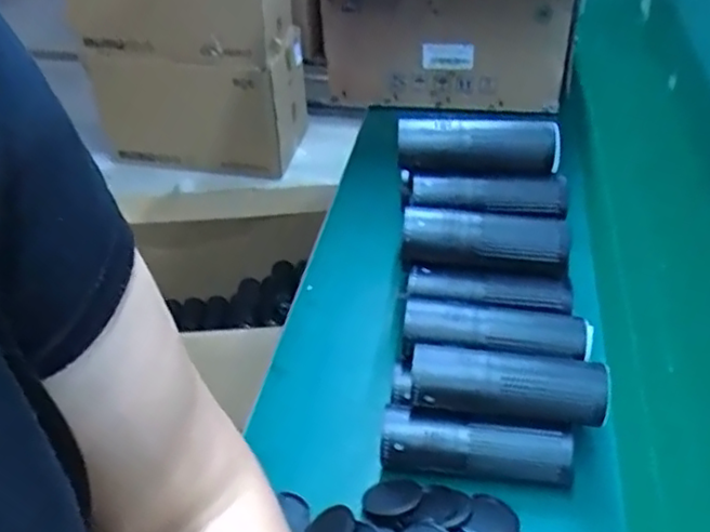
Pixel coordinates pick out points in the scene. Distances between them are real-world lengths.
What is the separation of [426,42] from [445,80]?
0.071 m

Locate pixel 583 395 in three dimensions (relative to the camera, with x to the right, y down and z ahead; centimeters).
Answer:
(19.1, 10.8, 58.4)

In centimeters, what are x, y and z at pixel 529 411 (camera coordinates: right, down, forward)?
(14.9, 12.4, 59.9)

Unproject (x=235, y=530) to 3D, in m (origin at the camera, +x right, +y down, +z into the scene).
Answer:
(-0.054, 0.119, 0.319)

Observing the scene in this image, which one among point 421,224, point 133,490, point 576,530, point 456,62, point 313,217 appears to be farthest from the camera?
point 313,217

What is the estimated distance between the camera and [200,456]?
30.4 centimetres

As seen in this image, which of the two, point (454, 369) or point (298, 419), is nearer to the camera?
point (454, 369)

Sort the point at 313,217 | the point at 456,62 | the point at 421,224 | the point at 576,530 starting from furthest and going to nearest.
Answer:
1. the point at 313,217
2. the point at 456,62
3. the point at 421,224
4. the point at 576,530

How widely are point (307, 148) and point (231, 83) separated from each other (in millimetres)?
411

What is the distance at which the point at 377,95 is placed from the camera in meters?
1.170

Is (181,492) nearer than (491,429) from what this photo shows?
Yes

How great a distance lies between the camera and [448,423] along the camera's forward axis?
1.999 ft

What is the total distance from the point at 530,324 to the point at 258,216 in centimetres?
107.5

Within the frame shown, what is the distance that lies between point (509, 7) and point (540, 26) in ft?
0.186

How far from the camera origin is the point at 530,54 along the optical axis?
107.3 centimetres

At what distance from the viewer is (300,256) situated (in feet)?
5.232

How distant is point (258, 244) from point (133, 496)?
134.7 cm

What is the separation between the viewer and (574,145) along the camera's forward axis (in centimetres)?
111.9

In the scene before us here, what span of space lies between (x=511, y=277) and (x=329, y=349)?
21.3 centimetres

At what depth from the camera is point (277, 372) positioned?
0.736 meters

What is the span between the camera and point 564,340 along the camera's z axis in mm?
625

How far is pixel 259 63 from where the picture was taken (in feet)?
7.189

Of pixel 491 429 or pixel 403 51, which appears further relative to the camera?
pixel 403 51
